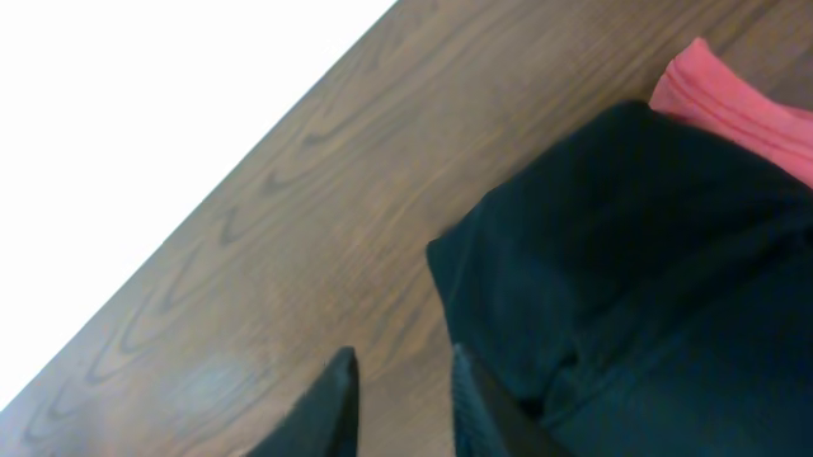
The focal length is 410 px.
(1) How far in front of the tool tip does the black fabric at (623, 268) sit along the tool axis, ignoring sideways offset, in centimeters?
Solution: 11.9 centimeters
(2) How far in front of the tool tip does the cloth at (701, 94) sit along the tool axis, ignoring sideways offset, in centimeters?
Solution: 16.2 centimeters
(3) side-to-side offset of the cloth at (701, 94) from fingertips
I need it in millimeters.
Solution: right by 162 millimeters
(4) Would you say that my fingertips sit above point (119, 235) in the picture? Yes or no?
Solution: no
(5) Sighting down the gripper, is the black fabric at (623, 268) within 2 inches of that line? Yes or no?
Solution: no
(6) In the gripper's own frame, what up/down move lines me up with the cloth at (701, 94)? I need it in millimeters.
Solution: up by 44 millimeters
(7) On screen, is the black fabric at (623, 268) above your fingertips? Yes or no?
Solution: yes
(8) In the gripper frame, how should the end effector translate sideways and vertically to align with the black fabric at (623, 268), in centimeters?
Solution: right by 11.7 centimeters, then down by 4.0 centimeters
